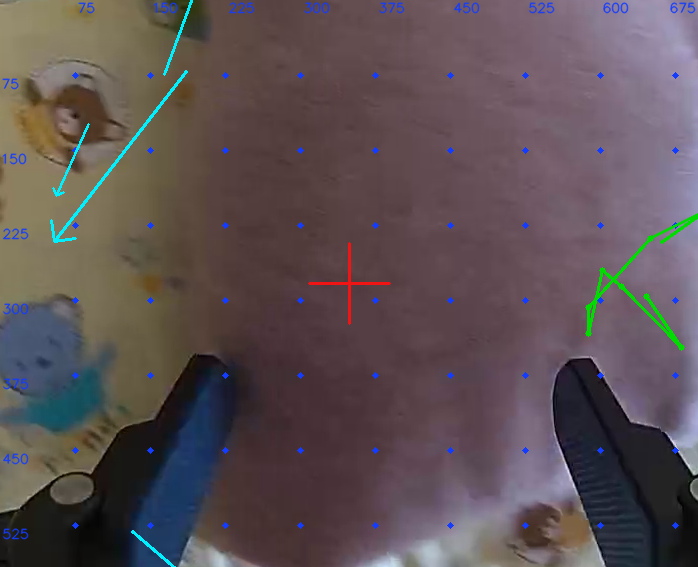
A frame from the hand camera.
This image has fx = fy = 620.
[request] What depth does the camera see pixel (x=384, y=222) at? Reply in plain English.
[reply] Approximately 4.9 in.
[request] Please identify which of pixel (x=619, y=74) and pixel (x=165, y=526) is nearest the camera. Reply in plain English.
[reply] Pixel (x=165, y=526), it seems.
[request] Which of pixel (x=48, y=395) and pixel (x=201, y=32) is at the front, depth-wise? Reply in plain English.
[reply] I'd say pixel (x=48, y=395).
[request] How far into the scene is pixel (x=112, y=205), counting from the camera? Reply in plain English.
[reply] Maybe 5.5 in.
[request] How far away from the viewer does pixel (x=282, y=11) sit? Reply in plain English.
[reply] Roughly 4.8 in from the viewpoint.
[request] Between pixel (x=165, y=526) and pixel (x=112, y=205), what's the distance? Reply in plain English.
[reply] About 3.3 in.
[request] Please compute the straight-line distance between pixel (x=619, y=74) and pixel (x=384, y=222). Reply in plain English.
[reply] About 3.0 in.
